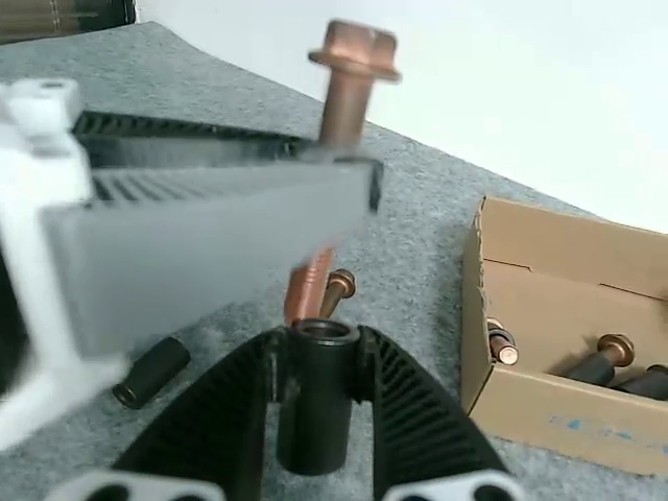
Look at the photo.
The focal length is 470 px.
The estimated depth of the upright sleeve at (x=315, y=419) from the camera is 11.7 cm.
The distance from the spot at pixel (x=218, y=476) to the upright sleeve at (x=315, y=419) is 4.2 cm.
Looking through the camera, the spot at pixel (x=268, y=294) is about 29.0 cm away.
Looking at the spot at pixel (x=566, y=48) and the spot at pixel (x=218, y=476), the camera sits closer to the spot at pixel (x=218, y=476).
